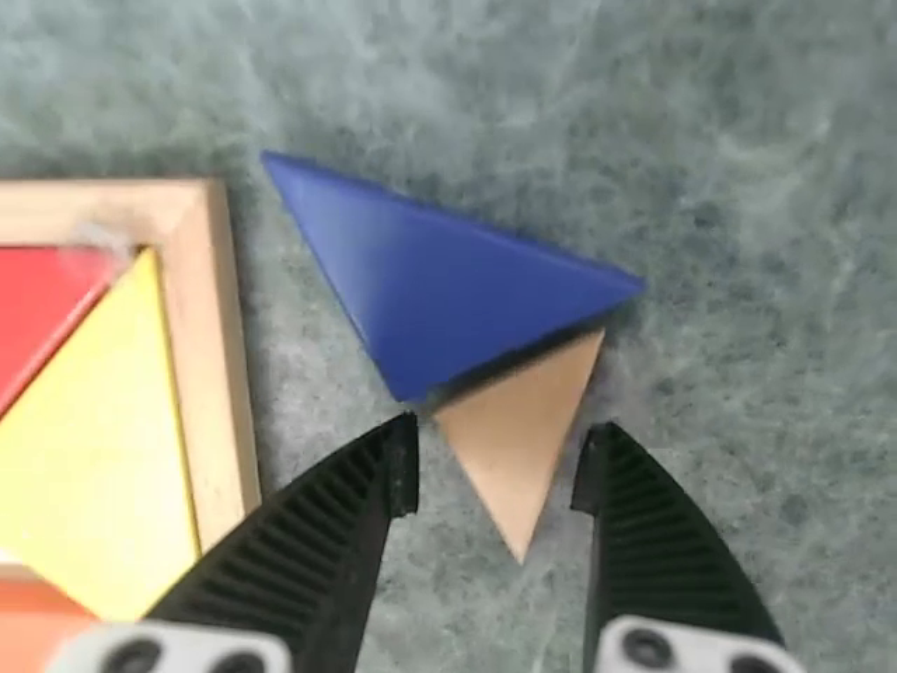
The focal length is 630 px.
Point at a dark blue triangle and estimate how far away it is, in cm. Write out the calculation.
Position in the image: (436, 289)
Opposite edges: (393, 393), (454, 215)
Apparent span = √((454 - 393)² + (393 - 215)²) = 188 px
Real span ≈ 3.4 cm
Distance = focal length × real span / apparent span = 630 × 3.4 / 188 = 11.4 cm
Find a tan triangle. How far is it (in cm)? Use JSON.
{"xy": [519, 419], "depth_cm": 12.0}
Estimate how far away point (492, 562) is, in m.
0.134
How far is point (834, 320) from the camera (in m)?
0.115
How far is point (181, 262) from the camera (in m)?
0.109
